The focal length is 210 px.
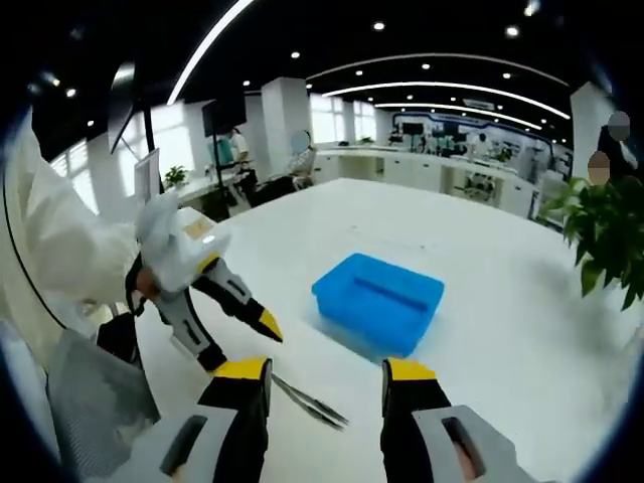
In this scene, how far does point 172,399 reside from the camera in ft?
0.605

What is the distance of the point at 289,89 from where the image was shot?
294.3 cm

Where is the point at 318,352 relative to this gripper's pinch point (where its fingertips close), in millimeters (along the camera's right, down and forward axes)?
(-12, 64, 138)

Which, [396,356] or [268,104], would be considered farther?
[268,104]

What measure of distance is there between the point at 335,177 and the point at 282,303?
10.128 feet

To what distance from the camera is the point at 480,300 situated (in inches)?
11.82

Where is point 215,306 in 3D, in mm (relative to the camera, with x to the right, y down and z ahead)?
(-199, 89, 348)

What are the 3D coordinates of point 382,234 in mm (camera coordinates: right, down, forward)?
(150, -58, 531)

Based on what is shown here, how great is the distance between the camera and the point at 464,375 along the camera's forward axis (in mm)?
197

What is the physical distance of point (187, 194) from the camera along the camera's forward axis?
64.54 inches

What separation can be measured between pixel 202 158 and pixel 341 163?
8.835ft

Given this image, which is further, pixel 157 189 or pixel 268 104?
pixel 268 104

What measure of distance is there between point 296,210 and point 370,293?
19.18 inches

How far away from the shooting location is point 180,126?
8.912 ft

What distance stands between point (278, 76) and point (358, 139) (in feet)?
9.848

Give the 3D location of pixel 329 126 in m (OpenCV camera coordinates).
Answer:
(0.134, -3.464, 4.848)

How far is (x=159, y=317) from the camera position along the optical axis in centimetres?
32.0

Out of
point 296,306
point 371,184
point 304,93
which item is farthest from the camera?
point 304,93

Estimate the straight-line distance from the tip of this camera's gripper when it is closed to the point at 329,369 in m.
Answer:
0.138

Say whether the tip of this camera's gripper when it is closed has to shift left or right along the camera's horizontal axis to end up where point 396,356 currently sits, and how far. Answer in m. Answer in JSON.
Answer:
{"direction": "right", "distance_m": 0.090}

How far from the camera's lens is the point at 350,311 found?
267 mm

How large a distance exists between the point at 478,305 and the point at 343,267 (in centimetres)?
25.1

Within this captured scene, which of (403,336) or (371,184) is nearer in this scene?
(403,336)

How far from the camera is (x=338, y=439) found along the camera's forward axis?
16.1 centimetres

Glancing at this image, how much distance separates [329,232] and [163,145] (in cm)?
407.4

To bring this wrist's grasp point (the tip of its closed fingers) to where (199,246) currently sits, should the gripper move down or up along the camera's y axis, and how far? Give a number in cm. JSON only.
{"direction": "up", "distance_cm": 7.1}

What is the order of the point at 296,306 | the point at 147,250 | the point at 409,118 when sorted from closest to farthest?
the point at 147,250 → the point at 296,306 → the point at 409,118
